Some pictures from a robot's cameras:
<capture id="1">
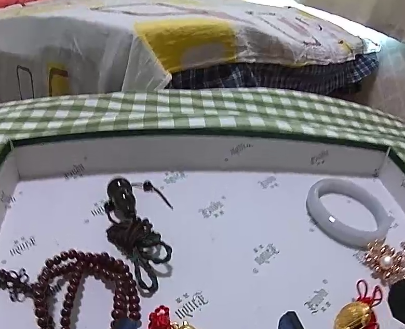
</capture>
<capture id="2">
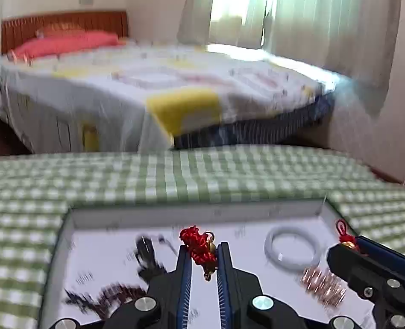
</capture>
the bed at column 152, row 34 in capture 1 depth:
45.4cm.
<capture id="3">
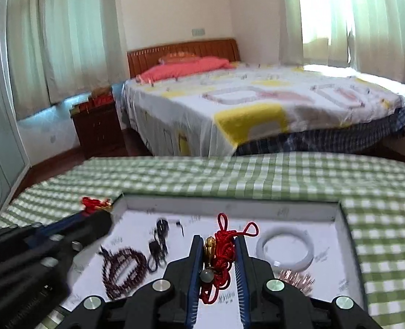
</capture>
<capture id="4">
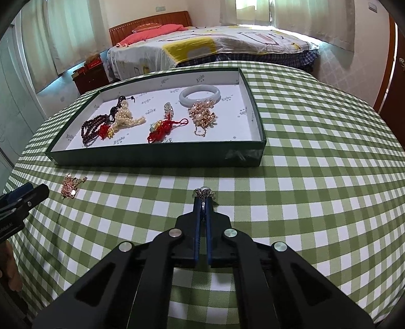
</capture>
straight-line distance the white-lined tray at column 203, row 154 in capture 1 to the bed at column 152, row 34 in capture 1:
29.5cm.
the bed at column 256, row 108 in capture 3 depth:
58.6cm.
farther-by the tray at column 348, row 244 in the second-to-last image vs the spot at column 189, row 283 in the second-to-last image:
12.9cm.
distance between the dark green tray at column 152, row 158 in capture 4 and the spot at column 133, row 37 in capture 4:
223.0cm.
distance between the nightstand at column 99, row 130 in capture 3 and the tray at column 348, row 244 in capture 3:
222.4cm.
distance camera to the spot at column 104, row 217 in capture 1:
19.7cm.
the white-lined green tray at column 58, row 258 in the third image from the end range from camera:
21.3cm.
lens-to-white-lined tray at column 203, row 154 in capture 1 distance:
24.5cm.
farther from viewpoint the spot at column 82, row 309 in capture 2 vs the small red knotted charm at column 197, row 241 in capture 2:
The spot at column 82, row 309 in capture 2.
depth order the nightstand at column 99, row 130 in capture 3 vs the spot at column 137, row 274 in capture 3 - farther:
The nightstand at column 99, row 130 in capture 3.
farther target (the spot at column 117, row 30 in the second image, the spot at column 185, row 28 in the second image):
The spot at column 117, row 30 in the second image.
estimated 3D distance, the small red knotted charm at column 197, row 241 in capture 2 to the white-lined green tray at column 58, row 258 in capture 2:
18.0cm.
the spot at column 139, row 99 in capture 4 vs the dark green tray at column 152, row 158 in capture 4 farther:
The spot at column 139, row 99 in capture 4.
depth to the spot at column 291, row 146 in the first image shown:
25.6cm.
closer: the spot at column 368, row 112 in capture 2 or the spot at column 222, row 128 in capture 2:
The spot at column 222, row 128 in capture 2.
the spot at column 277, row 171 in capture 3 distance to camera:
44.0cm.
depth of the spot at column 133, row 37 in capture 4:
141.0cm.
